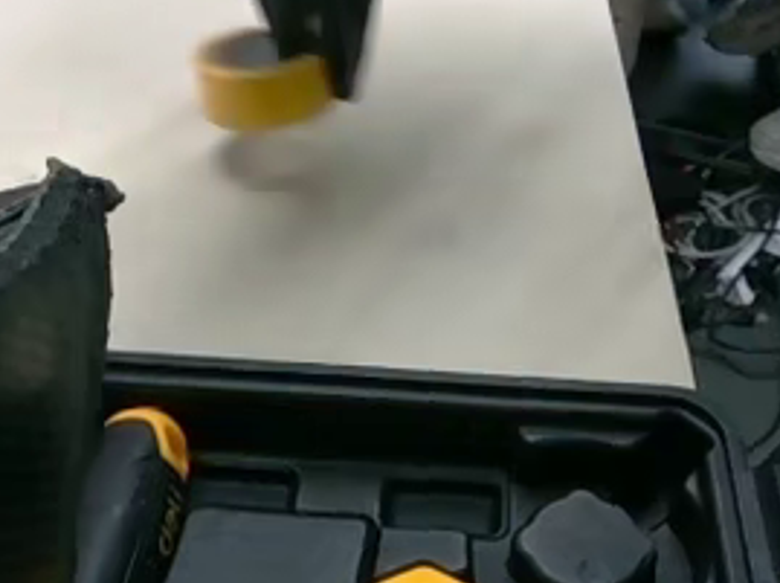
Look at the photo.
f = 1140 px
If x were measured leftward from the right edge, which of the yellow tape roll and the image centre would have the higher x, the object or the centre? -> the object
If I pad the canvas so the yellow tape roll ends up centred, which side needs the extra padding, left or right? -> left
